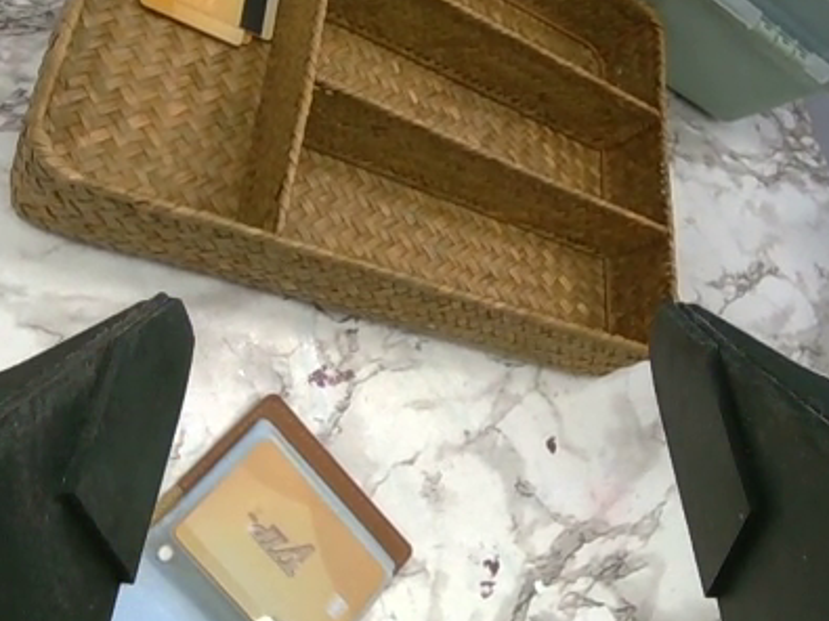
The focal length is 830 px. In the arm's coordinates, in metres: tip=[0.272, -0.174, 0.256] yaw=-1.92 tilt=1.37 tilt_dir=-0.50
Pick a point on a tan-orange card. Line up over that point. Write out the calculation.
Tan-orange card: at (265, 533)
Spot straight below the gripper: (85, 481)
Gap right in the picture ≈ 0.075 m
Gap up in the picture ≈ -0.016 m
Picture right, in the arm's axes = (cos(yaw), sin(yaw)) = (cos(-1.92), sin(-1.92)) = (-0.342, -0.940)
Picture up, in the arm's axes = (-sin(yaw), cos(yaw)) = (0.940, -0.342)
Move = gap right * picture right + gap up * picture up = 0.075 * (-0.342, -0.940) + (-0.016) * (0.940, -0.342) = (-0.041, -0.065) m
Goal = tip + move = (0.272, -0.174) + (-0.041, -0.065) = (0.231, -0.239) m
Length of the move = sqrt((-0.041)^2 + (-0.065)^2) = 0.077 m
Lined up already (within 0.02 m)? 0.077 >= 0.02, so no
